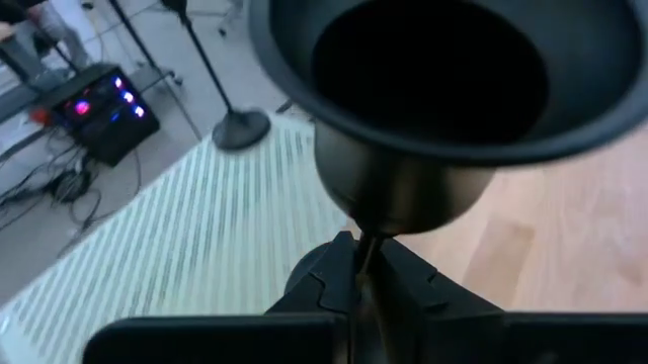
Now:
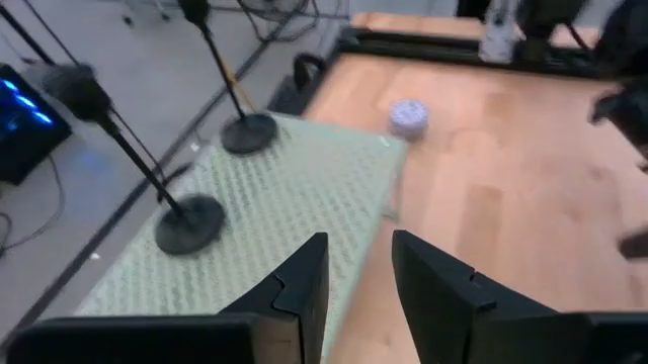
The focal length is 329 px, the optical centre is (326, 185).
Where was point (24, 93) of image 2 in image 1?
[129, 90]
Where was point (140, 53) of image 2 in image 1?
[227, 61]
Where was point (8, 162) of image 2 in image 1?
[108, 147]
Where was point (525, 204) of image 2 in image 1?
[563, 252]
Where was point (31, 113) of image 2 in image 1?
[132, 107]
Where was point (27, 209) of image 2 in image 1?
[114, 189]
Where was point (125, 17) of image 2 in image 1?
[220, 30]
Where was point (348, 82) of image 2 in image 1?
hidden
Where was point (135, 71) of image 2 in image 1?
[220, 77]
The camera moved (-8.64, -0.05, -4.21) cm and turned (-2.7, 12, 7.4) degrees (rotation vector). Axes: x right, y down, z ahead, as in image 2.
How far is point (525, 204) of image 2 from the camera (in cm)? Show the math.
In image 1: (563, 252)
Lens distortion: small
Without the rotation = (563, 252) rotated by (2.7, -12, -7.4) degrees = (475, 206)
Disparity in x = 475 − 525 = -50 px
Pixels from centre = 475 − 326 = 149 px
Depth = (focal length × move right − pixels from centre × move ahead) ÷ disparity = (329 × (-8.64) − 149 × (-4.21)) ÷ (-50) = (-2842.56 − (-627.29)) ÷ (-50) = -2215.27 ÷ (-50) = 44.3 cm
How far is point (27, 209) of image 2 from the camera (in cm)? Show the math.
In image 1: (114, 189)
Lens distortion: small
Without the rotation = (114, 189) rotated by (2.7, -12, -7.4) degrees = (2, 210)
Disparity in x = 2 − 27 = -25 px
Pixels from centre = 2 − 326 = -324 px
Depth = (focal length × move right − pixels from centre × move ahead) ÷ disparity = (329 × (-8.64) − (-324) × (-4.21)) ÷ (-25) = (-2842.56 − 1364.04) ÷ (-25) = -4206.6 ÷ (-25) = 168.3 cm
